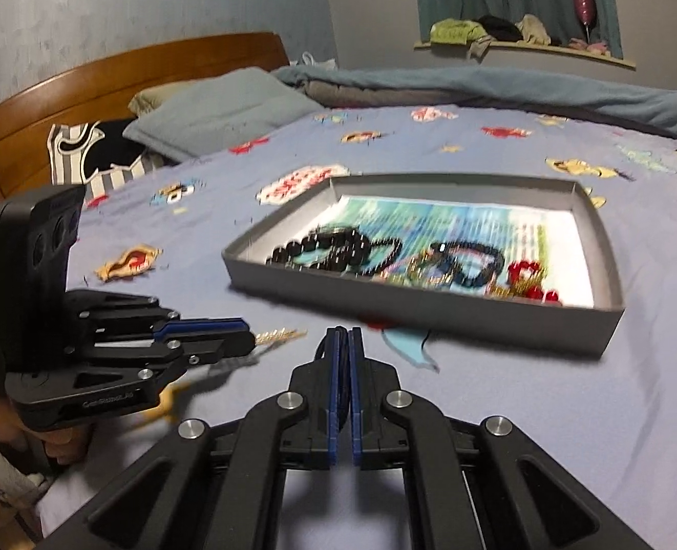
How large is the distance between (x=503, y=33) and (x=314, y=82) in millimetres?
1480

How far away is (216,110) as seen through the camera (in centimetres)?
87.6

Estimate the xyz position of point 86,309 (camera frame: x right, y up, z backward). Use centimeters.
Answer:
(-16.2, -2.4, -15.4)

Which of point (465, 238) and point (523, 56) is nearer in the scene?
point (465, 238)

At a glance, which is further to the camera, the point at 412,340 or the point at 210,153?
the point at 210,153

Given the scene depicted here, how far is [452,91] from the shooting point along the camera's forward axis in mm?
917

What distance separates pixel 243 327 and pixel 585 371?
0.20m

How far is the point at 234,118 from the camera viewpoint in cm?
88.9

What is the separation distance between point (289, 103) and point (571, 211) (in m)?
1.12

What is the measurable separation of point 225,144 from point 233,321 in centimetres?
76.4

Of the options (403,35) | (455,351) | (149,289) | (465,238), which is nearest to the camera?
(455,351)

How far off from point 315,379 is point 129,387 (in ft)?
0.30

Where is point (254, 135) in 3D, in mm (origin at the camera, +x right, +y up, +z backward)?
(-253, 415, -854)

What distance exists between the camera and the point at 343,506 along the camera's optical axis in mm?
104

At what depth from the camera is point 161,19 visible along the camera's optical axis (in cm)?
93.5

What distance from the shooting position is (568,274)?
18.6 cm

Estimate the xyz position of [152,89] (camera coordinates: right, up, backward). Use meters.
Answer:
(-0.754, 0.738, -0.941)

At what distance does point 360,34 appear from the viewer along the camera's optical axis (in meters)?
1.89

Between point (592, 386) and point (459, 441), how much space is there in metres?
0.11

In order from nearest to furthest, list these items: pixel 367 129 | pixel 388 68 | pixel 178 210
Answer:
pixel 178 210
pixel 367 129
pixel 388 68

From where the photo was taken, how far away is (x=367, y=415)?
0.252 ft

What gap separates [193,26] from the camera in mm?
1089

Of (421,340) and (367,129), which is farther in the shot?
(367,129)
